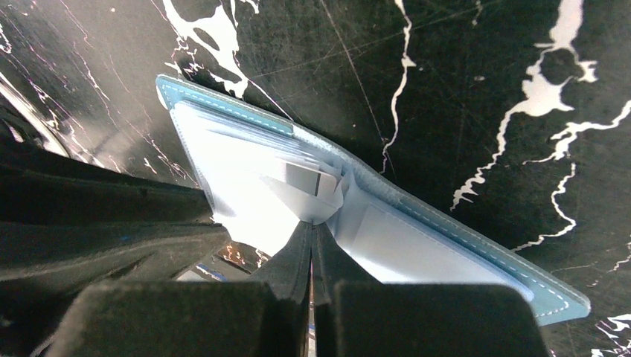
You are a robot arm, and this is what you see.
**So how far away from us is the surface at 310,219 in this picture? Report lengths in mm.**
~136 millimeters

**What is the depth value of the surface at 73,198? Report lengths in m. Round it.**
~0.12 meters

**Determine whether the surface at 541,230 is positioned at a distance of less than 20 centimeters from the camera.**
Yes

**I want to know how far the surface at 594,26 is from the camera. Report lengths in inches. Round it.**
~2 inches

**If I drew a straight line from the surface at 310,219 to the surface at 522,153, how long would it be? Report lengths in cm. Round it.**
~8 centimeters

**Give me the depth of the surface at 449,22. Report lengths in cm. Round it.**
~7 centimeters

